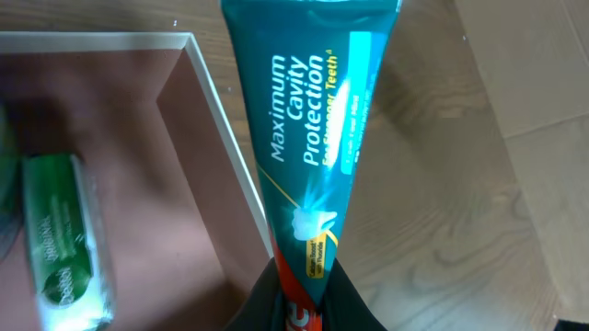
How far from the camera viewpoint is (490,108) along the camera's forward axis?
2.171ft

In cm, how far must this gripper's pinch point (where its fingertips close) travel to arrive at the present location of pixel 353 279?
23.9

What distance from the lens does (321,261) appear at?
64 mm

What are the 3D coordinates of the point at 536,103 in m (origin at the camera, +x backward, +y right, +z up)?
(-0.614, 0.497, 0.130)

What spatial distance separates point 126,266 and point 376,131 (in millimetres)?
313

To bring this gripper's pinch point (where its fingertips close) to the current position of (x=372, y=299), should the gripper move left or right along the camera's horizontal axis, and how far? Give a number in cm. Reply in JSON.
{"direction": "right", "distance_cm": 8.2}

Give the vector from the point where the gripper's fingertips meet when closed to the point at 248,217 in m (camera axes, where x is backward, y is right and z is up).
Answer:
(-0.080, -0.028, 0.003)

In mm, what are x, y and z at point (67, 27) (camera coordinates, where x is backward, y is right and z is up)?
(-210, -163, 98)

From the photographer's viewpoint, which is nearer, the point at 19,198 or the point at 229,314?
the point at 19,198

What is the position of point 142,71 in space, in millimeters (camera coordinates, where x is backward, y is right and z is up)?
(-175, -91, 56)

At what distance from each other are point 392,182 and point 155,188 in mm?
284

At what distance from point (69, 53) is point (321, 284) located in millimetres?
148

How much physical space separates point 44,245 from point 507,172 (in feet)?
2.47

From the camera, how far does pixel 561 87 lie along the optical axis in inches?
22.84

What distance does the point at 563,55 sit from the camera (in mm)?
571

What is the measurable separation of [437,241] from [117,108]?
0.41 metres

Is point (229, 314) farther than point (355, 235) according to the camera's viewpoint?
No

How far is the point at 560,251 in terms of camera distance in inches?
24.56

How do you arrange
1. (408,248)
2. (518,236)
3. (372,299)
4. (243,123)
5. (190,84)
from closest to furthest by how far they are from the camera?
1. (190,84)
2. (243,123)
3. (372,299)
4. (408,248)
5. (518,236)

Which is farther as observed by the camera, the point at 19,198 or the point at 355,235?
the point at 355,235

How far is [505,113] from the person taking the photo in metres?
0.66

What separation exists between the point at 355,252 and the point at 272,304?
0.884 feet

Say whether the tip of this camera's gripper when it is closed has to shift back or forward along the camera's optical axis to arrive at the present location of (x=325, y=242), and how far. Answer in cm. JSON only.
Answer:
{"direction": "back", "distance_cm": 3.3}

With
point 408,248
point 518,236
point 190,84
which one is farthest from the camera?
point 518,236

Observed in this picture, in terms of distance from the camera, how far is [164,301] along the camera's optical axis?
8.02 inches

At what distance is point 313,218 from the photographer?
59 mm

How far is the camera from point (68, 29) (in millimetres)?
210
